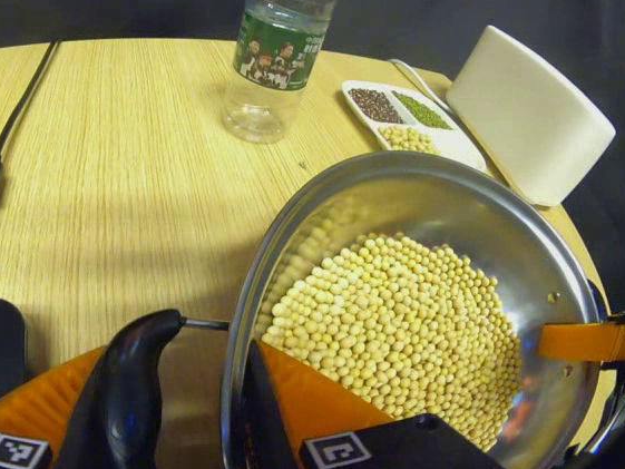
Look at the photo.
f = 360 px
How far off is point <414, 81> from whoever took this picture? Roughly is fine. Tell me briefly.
Around 54 centimetres.
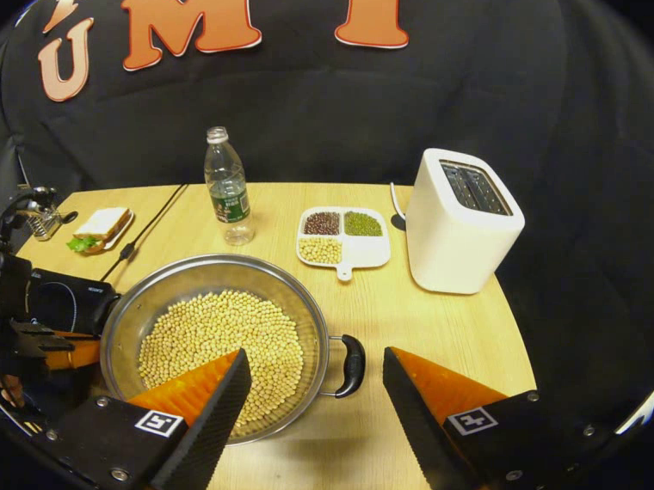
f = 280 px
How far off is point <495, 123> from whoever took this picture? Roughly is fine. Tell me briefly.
Around 54 centimetres.
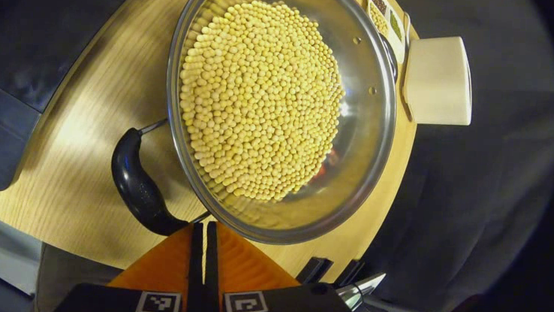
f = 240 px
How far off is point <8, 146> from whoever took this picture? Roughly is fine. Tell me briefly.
Around 7 centimetres.
